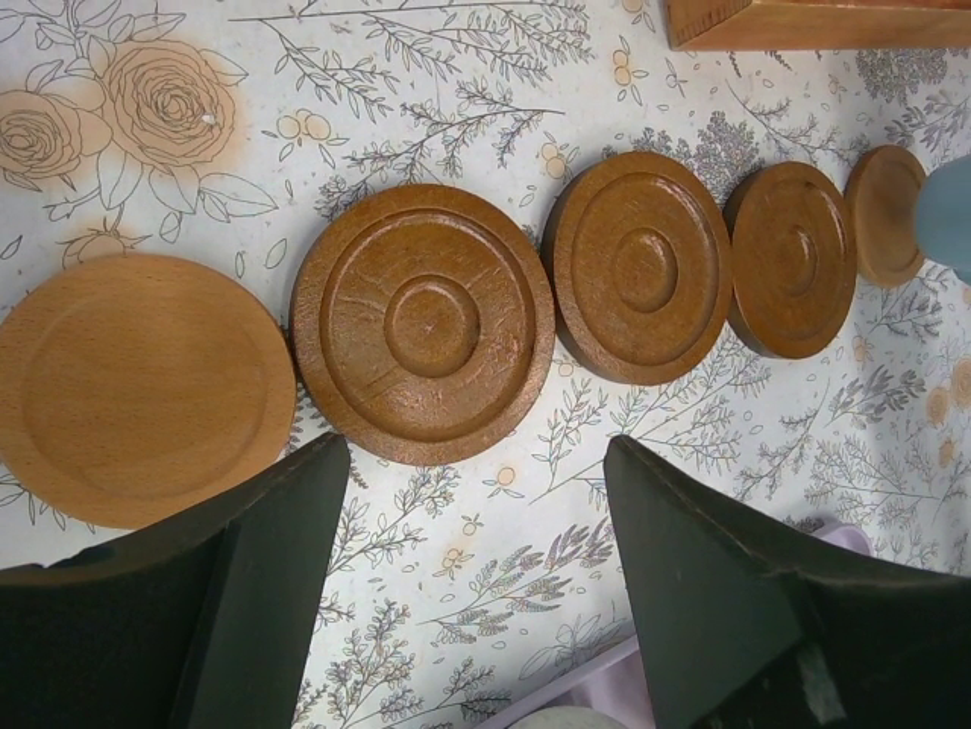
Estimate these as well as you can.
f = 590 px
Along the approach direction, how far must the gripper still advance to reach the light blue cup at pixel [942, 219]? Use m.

I'd say 0.195 metres.

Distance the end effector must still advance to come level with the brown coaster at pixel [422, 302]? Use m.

Around 0.088 metres forward.

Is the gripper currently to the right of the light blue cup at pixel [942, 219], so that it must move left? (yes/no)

no

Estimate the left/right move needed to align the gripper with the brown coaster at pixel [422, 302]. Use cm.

My estimate is 2.2 centimetres left.

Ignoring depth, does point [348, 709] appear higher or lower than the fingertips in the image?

Point [348, 709] is lower in the image.

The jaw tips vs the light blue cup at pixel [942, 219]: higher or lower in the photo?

The jaw tips are lower in the photo.

